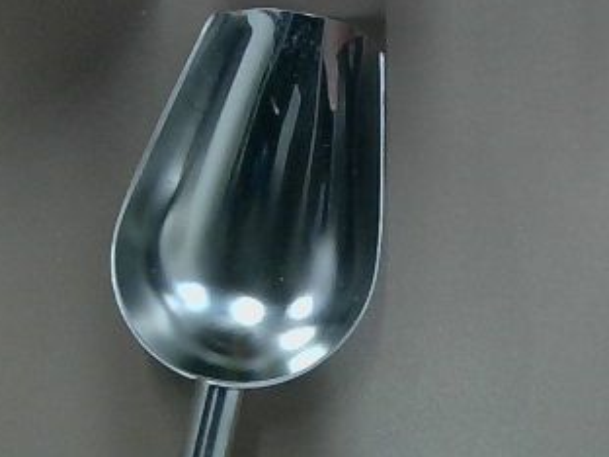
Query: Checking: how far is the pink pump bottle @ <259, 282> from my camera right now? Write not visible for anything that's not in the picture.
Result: not visible
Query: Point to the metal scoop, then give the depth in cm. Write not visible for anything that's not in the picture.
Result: <252, 229>, 34.1cm
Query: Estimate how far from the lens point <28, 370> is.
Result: Close to 39.1cm.
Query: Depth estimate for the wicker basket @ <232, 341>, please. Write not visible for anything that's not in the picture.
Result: not visible
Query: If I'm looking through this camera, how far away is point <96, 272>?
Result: Point <96, 272> sits about 38.4cm away.
